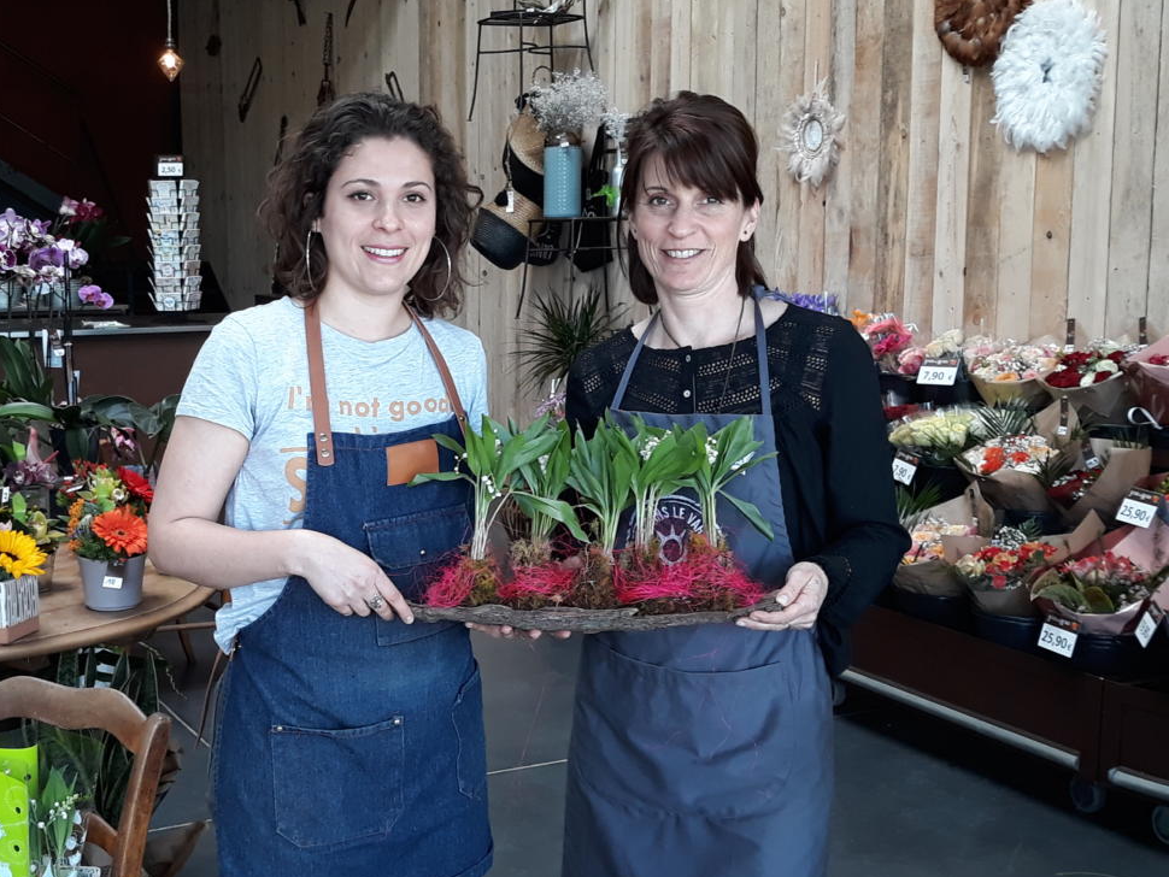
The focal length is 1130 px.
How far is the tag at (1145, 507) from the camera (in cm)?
348.0
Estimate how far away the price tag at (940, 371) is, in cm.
433.0
